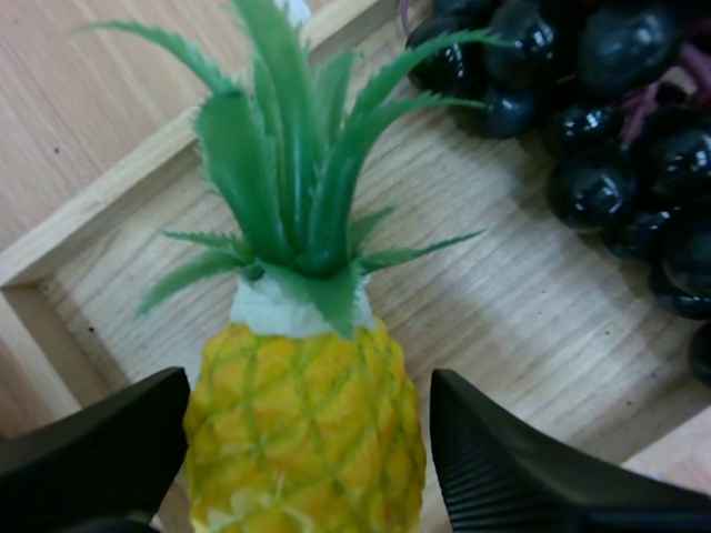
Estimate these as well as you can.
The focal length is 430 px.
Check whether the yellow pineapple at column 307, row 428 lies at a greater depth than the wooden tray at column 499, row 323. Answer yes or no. No
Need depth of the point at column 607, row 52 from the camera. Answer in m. About 0.088 m
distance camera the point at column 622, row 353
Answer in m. About 0.134 m
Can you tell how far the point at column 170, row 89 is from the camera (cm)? About 14.9 cm
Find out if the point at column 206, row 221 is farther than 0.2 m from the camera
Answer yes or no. No
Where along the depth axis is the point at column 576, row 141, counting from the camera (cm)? About 11.1 cm
